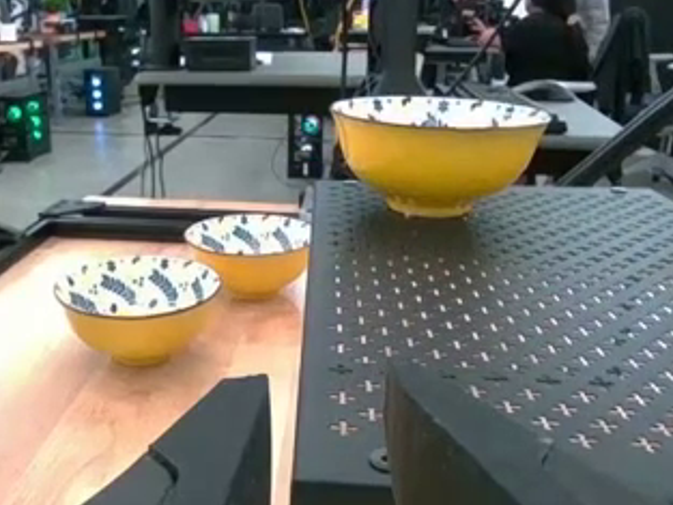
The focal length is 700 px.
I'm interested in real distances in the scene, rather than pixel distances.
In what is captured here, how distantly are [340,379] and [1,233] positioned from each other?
58.2 cm

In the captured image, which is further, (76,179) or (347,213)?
(76,179)

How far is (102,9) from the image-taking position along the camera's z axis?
175.35 inches

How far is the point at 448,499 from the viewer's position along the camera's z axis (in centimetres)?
7.8

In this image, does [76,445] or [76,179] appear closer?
[76,445]

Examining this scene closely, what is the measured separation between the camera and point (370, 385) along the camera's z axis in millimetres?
224

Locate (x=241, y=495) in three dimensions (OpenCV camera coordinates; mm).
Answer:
(-10, 25, 69)

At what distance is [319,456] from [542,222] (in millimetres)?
263

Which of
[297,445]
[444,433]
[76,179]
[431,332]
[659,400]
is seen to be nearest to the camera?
[444,433]

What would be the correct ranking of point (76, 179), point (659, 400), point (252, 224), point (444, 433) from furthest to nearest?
point (76, 179)
point (252, 224)
point (659, 400)
point (444, 433)

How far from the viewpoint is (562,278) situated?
32.3 cm

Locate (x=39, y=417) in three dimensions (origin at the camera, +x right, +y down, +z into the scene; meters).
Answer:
(-0.188, 0.105, 0.421)

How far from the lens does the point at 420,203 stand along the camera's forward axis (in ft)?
1.349

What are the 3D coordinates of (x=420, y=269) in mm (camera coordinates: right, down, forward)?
(38, 8, 329)

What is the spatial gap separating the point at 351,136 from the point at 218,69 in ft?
2.350

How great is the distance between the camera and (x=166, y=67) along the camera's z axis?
3.496 feet

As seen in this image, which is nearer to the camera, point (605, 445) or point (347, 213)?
point (605, 445)

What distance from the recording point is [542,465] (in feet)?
0.232

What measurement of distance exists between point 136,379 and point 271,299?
0.558 feet

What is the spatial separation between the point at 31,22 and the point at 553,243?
4.274m

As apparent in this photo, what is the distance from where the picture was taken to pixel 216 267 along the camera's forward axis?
0.597m

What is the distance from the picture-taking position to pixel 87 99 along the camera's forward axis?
4523 mm

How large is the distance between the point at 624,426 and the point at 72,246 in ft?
2.065
